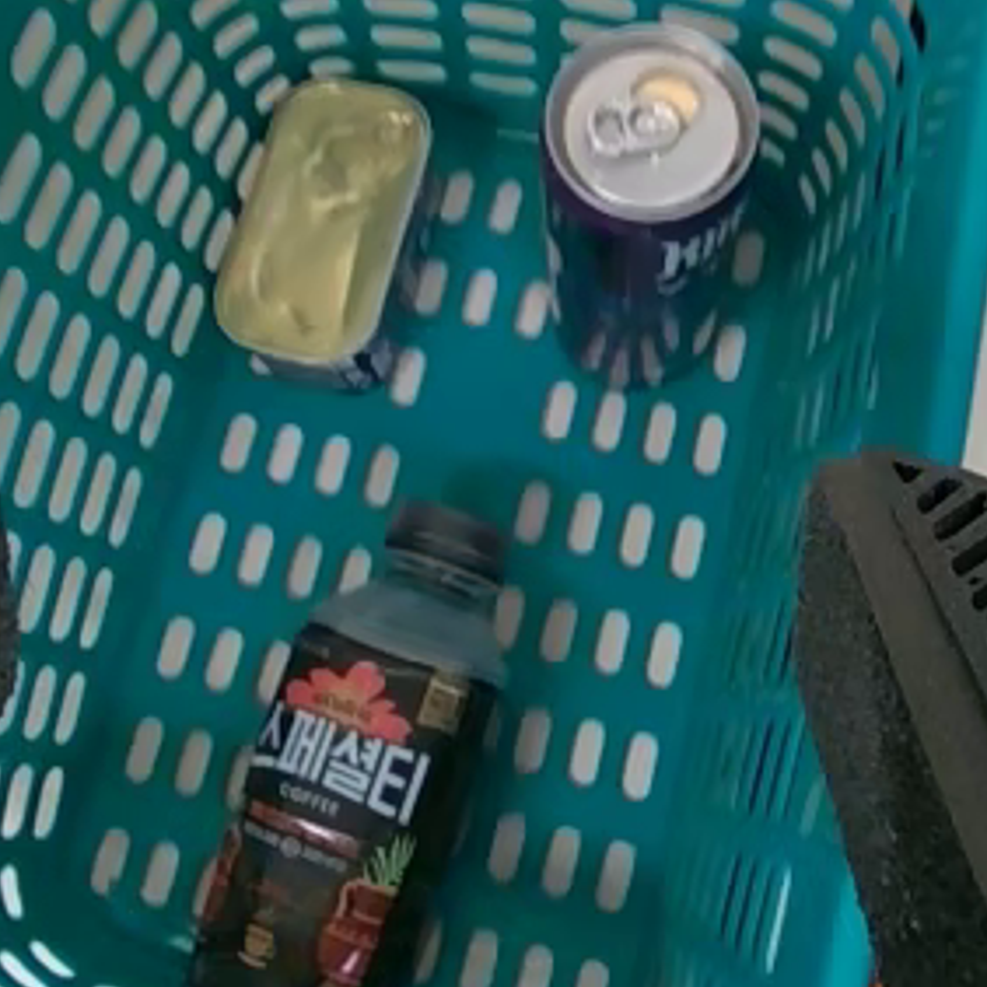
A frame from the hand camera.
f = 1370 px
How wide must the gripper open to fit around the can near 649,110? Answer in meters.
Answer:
0.050 m
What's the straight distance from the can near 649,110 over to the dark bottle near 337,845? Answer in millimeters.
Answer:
219 mm
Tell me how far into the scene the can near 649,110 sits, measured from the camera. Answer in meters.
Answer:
0.351 m
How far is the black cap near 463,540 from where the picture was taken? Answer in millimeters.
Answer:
420 mm
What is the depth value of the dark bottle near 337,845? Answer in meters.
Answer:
0.383 m
